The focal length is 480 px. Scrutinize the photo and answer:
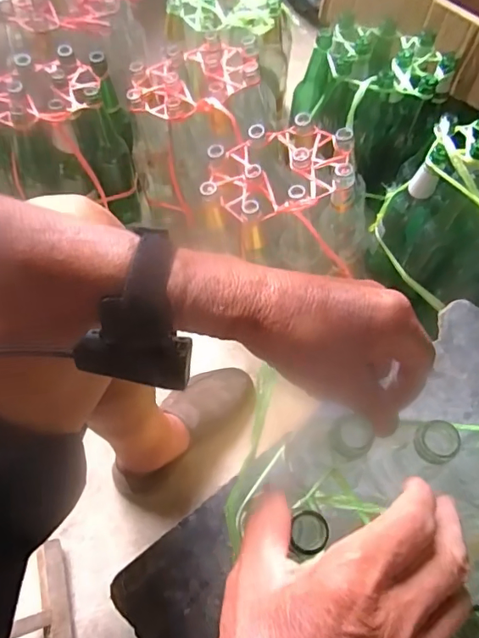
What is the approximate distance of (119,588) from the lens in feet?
1.615

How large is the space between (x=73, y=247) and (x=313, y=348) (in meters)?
0.140

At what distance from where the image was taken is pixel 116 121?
0.889 meters

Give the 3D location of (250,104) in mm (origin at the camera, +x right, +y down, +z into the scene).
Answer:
(18, -369, 872)

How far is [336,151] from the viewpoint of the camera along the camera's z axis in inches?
27.65

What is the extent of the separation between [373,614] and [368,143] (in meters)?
0.764

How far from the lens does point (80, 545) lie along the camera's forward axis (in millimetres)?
711

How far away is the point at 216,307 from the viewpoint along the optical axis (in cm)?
25.5

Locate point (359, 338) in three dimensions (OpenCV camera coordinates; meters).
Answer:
(0.067, 0.013, 0.273)

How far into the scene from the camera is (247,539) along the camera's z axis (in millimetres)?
263

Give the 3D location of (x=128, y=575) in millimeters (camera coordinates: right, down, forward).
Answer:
(-118, 275, 497)

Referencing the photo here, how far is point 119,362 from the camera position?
0.295 metres

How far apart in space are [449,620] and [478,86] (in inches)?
34.19

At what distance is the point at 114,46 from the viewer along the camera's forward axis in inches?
38.50

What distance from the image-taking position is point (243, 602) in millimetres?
230
